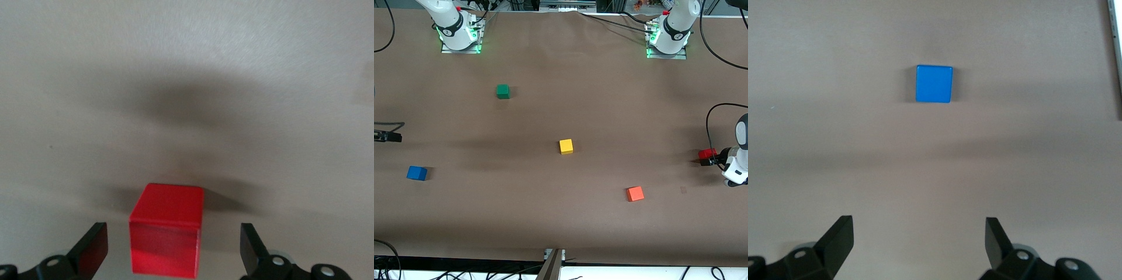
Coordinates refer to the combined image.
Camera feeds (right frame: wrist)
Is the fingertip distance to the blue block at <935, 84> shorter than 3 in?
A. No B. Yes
A
